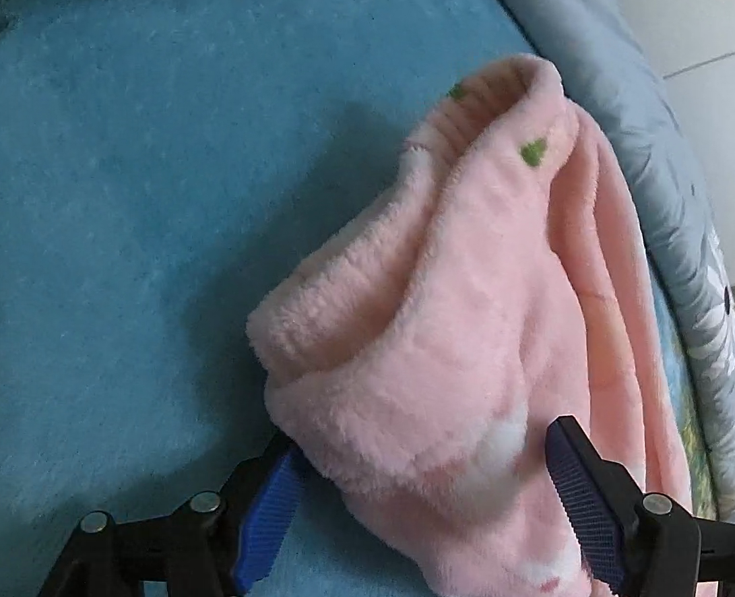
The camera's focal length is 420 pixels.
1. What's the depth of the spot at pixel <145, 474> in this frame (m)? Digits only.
0.10
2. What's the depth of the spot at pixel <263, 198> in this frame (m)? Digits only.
0.14
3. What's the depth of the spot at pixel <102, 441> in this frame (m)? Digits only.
0.09
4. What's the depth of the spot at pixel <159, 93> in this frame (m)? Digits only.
0.12
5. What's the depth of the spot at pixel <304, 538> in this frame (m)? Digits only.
0.12
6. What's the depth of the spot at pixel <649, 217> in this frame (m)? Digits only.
0.39
